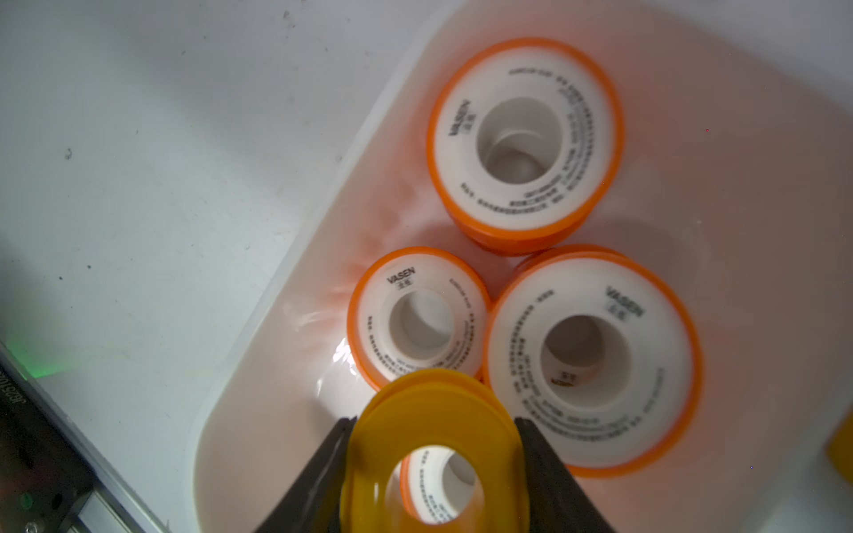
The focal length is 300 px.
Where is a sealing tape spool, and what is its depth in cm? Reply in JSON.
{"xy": [525, 137], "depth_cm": 12.9}
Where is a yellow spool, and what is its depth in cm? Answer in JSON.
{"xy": [442, 409], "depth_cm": 8.2}
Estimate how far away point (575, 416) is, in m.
0.11
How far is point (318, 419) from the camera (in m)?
0.16
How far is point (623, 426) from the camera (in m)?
0.10
